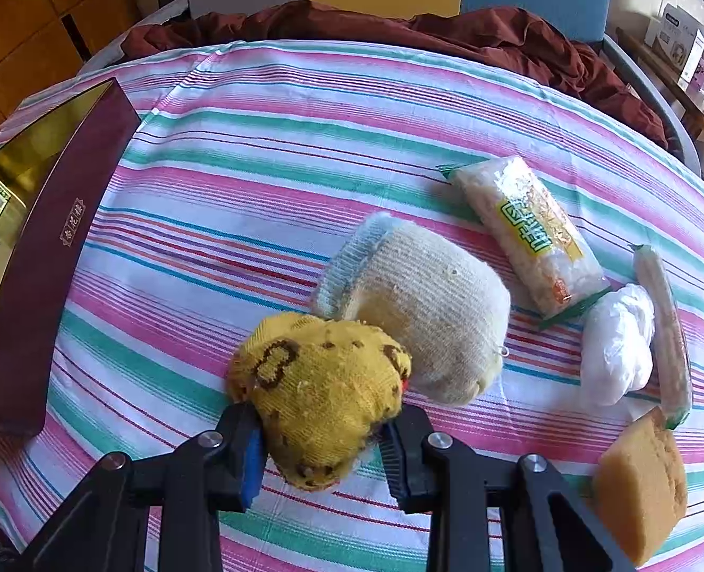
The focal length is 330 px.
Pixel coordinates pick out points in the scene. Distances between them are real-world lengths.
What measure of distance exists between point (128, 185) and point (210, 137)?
0.070 meters

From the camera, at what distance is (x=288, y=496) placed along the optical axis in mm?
111

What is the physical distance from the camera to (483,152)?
0.635 feet

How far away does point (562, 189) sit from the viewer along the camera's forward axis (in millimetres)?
185

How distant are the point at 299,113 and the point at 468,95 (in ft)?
0.452

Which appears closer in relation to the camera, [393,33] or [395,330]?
[395,330]

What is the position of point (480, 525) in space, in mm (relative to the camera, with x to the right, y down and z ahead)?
(27, 47, 48)

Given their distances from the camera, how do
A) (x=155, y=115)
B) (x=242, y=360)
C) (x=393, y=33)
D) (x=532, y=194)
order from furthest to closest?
1. (x=393, y=33)
2. (x=155, y=115)
3. (x=532, y=194)
4. (x=242, y=360)

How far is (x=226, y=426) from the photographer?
80 mm

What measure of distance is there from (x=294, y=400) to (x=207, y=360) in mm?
71

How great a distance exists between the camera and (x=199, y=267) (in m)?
0.156

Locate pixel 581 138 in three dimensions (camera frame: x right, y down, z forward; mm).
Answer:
(202, -127, 210)

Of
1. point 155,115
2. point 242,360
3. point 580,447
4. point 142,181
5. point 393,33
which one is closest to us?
point 242,360

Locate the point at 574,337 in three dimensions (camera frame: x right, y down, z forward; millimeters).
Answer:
(118, 26, 142)

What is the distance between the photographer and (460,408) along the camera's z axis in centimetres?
12.9

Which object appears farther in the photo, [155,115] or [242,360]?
[155,115]

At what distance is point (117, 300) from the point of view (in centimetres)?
14.6

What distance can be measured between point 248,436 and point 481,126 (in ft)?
0.784

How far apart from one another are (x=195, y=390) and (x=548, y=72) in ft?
1.790

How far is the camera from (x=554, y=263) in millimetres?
137

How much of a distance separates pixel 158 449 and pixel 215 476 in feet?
0.266

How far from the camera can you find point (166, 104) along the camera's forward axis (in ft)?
0.757

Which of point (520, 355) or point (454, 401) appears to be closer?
point (454, 401)
